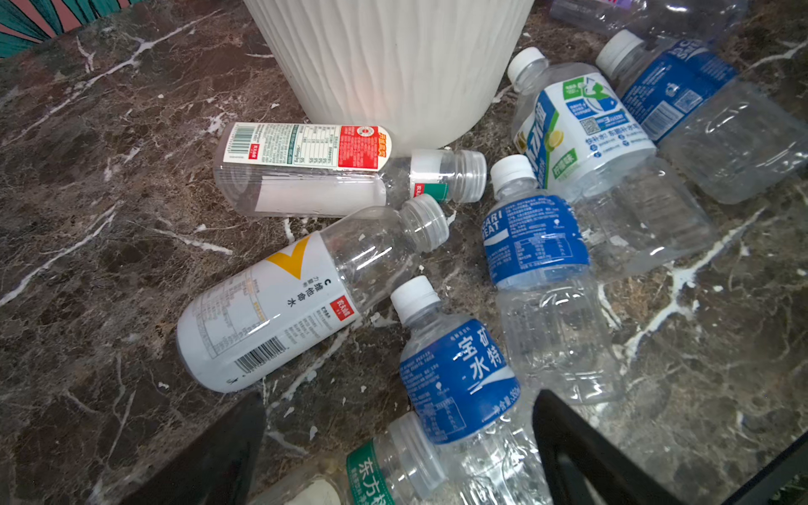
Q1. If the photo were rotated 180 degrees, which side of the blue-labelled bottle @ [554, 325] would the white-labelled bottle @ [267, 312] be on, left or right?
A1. right

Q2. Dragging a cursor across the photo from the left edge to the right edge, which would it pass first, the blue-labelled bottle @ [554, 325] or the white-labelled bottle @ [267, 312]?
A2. the white-labelled bottle

